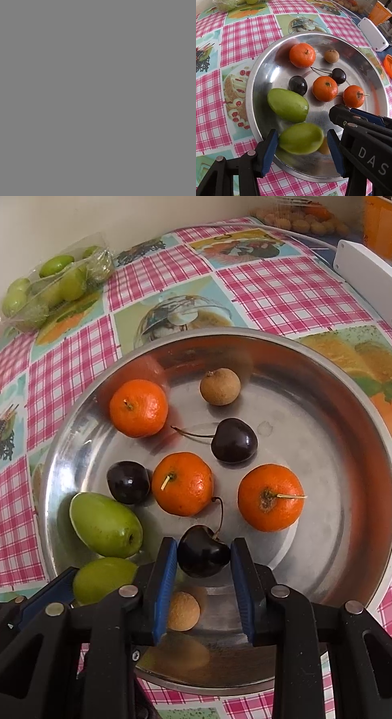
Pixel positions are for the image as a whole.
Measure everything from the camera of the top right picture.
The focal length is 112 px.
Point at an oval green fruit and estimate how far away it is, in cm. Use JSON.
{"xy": [300, 139], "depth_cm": 10.2}
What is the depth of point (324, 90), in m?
0.145
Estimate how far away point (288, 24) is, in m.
0.199
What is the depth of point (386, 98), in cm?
16.7
